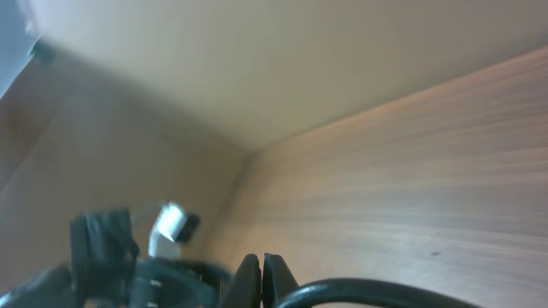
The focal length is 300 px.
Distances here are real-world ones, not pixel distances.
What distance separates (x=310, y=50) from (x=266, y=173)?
1.378 feet

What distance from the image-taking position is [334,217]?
20.01 inches

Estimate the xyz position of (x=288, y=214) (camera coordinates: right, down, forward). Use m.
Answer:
(0.031, 0.127, 0.639)

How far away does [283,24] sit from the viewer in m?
0.494

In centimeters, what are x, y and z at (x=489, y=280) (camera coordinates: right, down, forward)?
(19.6, 11.5, 27.7)

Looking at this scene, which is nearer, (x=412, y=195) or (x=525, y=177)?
(x=525, y=177)

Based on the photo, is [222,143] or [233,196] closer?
[233,196]

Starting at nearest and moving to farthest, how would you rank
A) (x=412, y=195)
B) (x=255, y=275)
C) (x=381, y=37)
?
(x=255, y=275), (x=412, y=195), (x=381, y=37)

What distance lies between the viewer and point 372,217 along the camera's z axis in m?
0.437

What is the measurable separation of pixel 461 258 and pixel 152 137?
3.011 ft

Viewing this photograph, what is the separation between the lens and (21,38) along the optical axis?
85.3cm

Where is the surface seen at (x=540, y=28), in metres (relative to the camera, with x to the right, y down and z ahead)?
(0.301, -0.142, 0.352)

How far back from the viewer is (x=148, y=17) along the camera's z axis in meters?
0.618

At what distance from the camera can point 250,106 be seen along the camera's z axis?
784mm

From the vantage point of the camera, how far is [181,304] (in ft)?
1.001

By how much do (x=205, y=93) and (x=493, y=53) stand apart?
24.74 inches

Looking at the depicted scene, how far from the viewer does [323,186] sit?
0.587 meters

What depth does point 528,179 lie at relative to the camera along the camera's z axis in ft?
0.963

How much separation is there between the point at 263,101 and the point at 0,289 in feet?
2.873

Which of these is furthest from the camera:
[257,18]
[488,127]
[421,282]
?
[257,18]

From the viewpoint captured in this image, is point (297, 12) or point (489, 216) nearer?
point (489, 216)

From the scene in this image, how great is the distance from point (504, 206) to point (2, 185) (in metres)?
1.124

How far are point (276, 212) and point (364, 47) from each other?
0.393 m
